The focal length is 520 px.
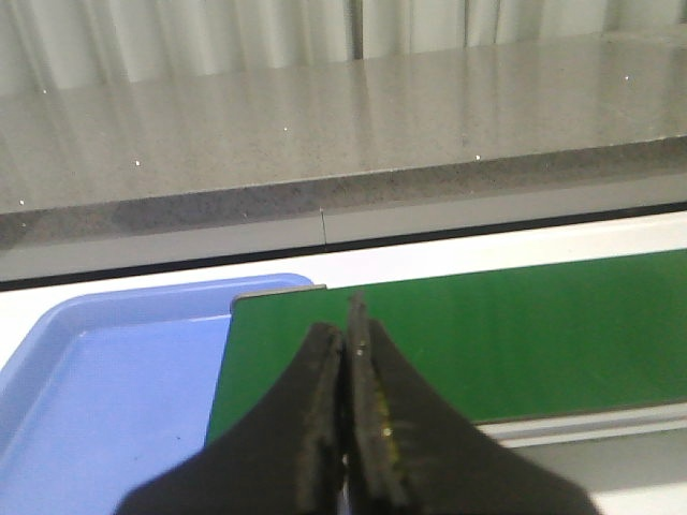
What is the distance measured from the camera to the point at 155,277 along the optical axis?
614mm

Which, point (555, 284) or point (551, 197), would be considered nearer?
point (555, 284)

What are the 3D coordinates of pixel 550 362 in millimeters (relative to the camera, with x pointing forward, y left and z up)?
(338, -131, -82)

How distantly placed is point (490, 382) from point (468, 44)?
0.92 metres

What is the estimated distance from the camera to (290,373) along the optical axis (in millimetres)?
91

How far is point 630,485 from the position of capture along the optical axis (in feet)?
1.11

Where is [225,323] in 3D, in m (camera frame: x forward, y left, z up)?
(0.517, 0.116, -0.088)

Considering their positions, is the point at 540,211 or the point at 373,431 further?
the point at 540,211

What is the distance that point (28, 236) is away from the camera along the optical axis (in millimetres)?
591

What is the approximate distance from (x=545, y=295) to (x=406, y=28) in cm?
82.3

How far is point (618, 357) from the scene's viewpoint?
1.099ft

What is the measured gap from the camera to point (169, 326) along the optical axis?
0.52 metres

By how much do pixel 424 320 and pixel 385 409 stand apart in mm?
315

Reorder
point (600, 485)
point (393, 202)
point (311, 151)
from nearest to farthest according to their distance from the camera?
point (600, 485) → point (393, 202) → point (311, 151)

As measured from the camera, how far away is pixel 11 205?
0.59 meters

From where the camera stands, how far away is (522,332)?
365mm

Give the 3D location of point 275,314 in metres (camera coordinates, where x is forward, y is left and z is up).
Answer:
(0.413, 0.054, -0.064)

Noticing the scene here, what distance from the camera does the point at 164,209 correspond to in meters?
0.59

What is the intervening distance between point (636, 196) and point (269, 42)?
0.75 m

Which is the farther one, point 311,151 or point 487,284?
point 311,151

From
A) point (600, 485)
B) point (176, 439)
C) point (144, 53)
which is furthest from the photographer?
point (144, 53)

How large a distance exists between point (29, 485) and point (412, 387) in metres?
0.40

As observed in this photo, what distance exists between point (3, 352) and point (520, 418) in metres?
0.47
